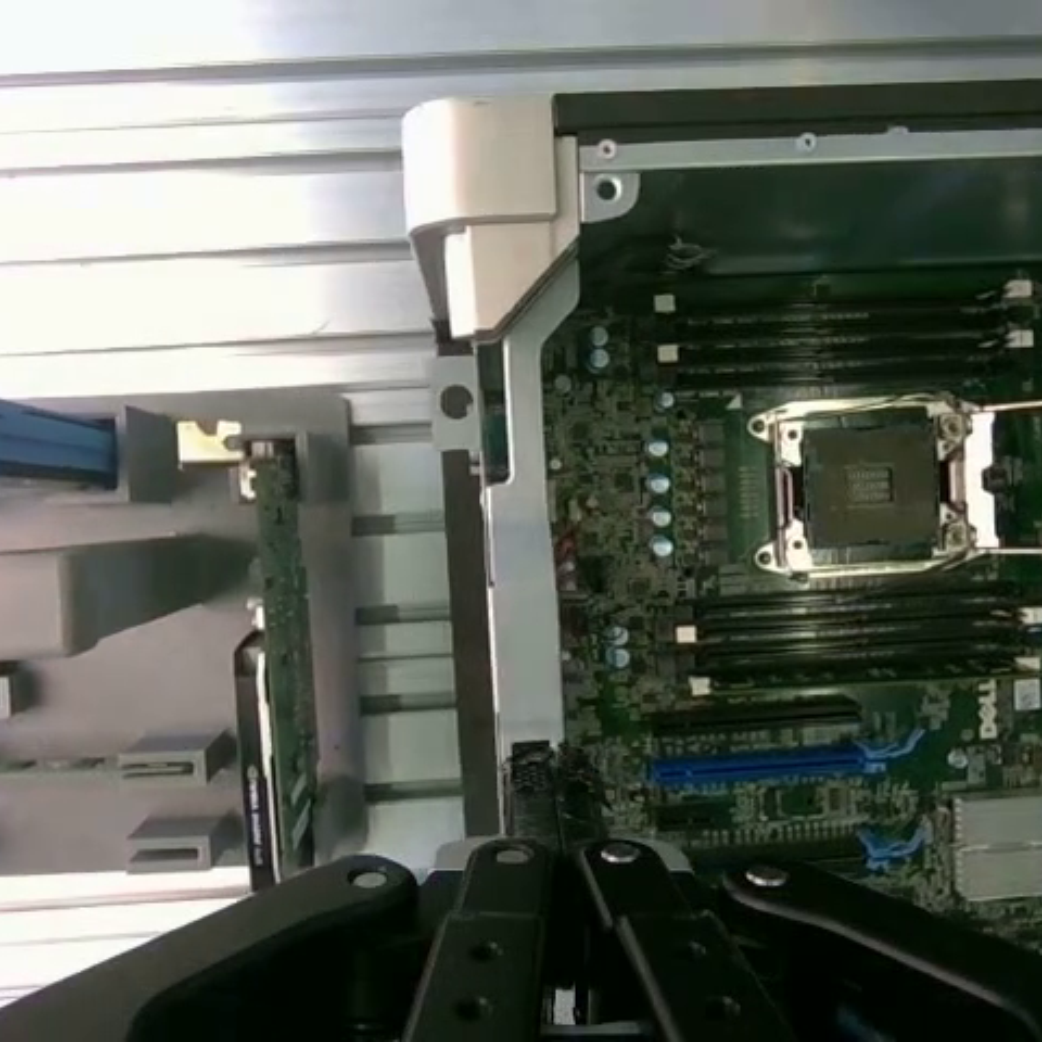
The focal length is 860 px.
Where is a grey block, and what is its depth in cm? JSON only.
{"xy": [48, 602], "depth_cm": 22.9}
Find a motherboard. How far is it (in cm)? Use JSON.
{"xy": [869, 511], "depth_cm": 36.2}
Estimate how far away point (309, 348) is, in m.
0.373
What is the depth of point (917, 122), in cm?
21.1
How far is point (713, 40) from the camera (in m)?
0.370
